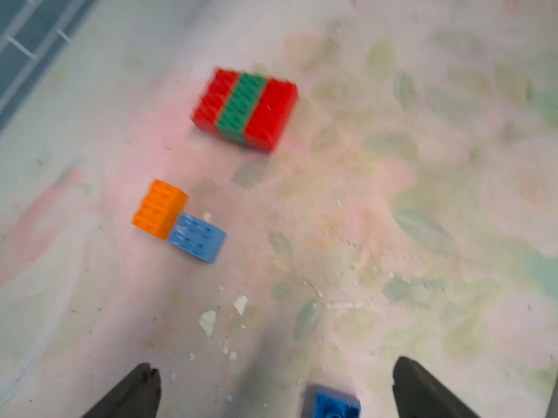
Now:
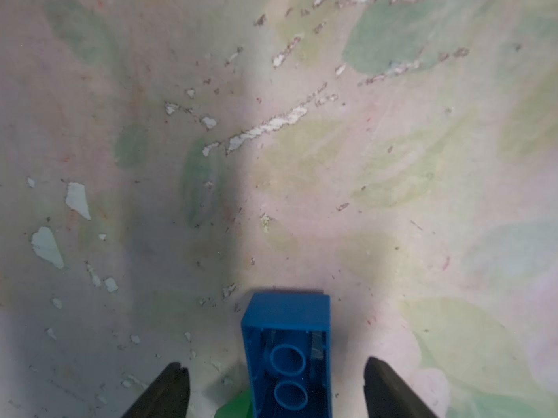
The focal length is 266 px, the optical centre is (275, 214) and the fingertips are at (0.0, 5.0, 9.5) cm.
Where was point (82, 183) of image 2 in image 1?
[247, 297]
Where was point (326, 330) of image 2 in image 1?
[358, 411]
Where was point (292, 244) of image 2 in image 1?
[344, 365]
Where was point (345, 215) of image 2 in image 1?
[373, 358]
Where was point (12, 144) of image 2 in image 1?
[222, 269]
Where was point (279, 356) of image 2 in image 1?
out of view
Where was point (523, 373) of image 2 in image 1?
out of view
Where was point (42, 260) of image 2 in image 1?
[199, 328]
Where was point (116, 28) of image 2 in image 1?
[294, 247]
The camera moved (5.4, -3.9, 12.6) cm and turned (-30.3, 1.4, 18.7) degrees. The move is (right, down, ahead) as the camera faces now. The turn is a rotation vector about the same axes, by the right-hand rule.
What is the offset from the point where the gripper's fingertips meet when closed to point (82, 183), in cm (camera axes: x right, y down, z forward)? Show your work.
Same point in image 1: (247, 297)
Lens distortion: small
With the camera's turn undone = (247, 297) rotated by (30.3, -1.4, -18.7) degrees = (246, 161)
Parallax in x = 246 - 82 = 164 px
Pixels from centre = 246 - 275 = -29 px
Depth = (focal length × move right - pixels from centre × move ahead) / parallax = (266 × 5.4 - (-29) × 12.6) / 164 = (1436.4 - (-365.4)) / 164 = 1801.8 / 164 = 11.0 cm
Right of the camera = (x - centre x) × depth / focal length = (82 - 275) × 11.0 / 266 = -8.0 cm
Down from the camera = (y - centre y) × depth / focal length = (183 - 214) × 11.0 / 266 = -1.3 cm
From the fingertips = (right, down, depth) - fingertips = (-8.0, -1.3, 11.0) - (0.0, 5.0, 9.5) = (-8.0, -6.3, 1.5) cm
Between the fingers? no
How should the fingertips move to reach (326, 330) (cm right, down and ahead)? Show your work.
Same point in image 1: (358, 411)
Lens distortion: small, but non-square pixels can throw off triangulation
Estimated depth ≈ 8.8 cm
Right of the camera ≈ 1.7 cm
Down from the camera ≈ 3.6 cm
From the fingertips = (right, down, depth) - fingertips = (1.7, 3.6, 8.8) - (0.0, 5.0, 9.5) = (1.7, -1.4, -0.7) cm
Between the fingers? maybe
